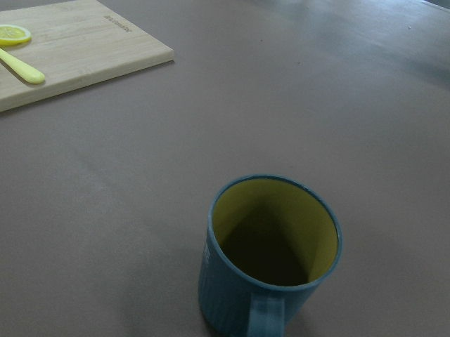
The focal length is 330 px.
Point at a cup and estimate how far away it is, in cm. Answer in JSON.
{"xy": [274, 245], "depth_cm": 26.1}
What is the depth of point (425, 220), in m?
0.35
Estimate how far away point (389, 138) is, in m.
0.45
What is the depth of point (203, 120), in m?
0.42
